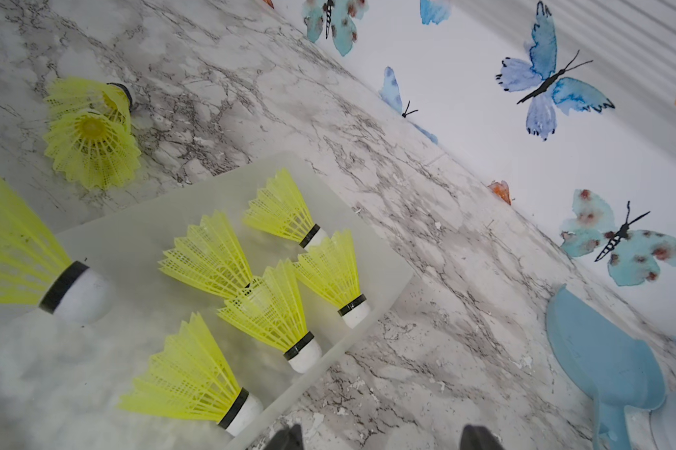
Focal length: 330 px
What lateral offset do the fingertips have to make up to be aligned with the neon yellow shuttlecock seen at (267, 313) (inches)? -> It comes to 3.0 inches to the left.
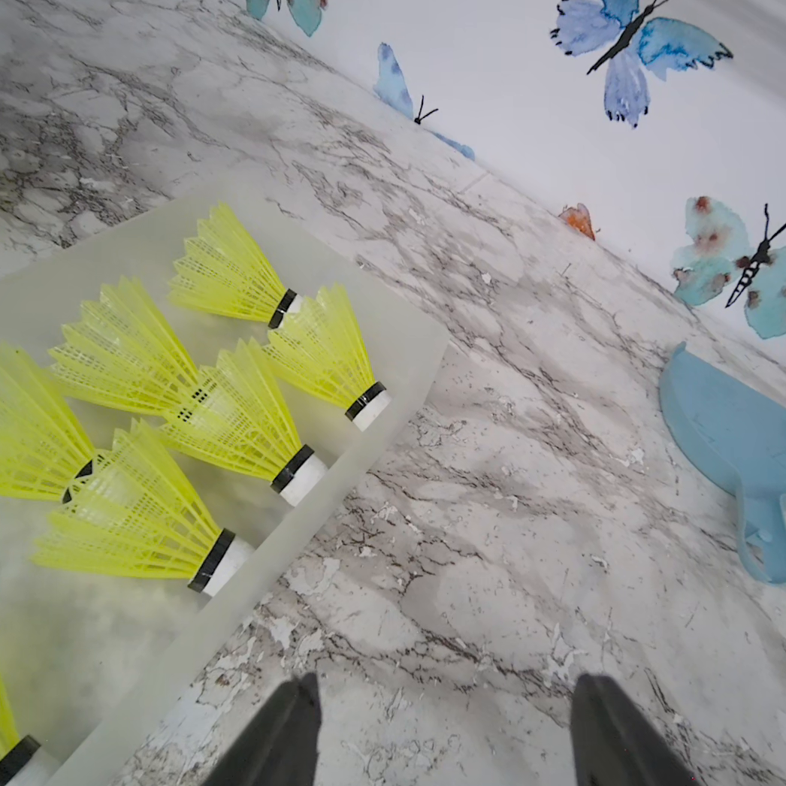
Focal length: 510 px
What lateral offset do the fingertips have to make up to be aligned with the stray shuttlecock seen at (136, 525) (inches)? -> It comes to 4.5 inches to the left.
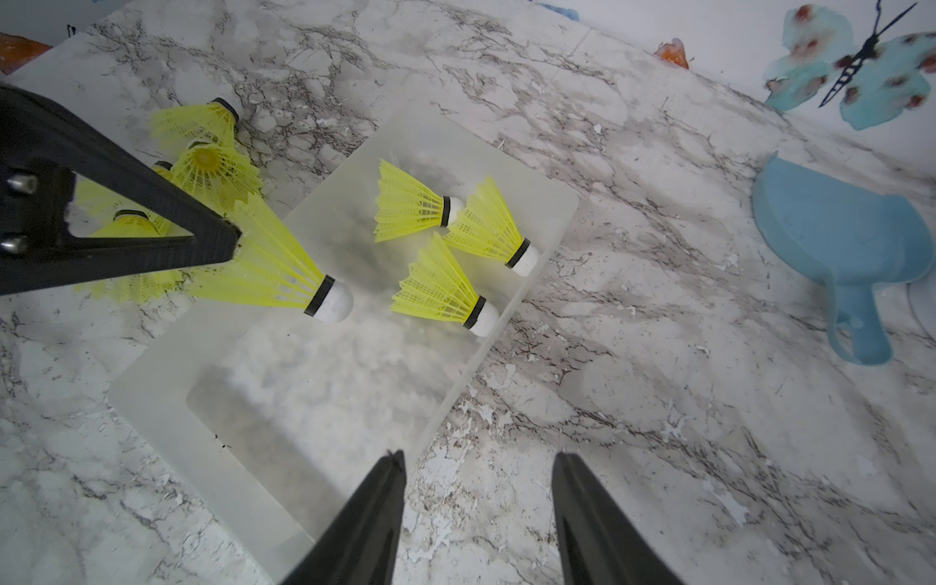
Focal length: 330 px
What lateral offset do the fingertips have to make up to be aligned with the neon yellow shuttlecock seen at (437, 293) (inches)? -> It comes to 1.0 inches to the left.
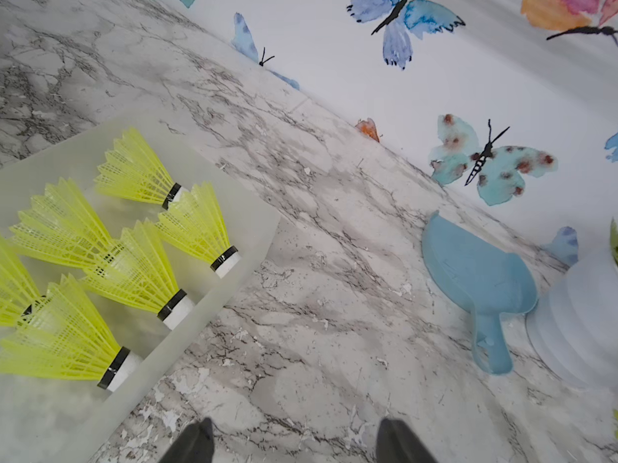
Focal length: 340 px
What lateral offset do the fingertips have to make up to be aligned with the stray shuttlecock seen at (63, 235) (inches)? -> It comes to 6.0 inches to the left.
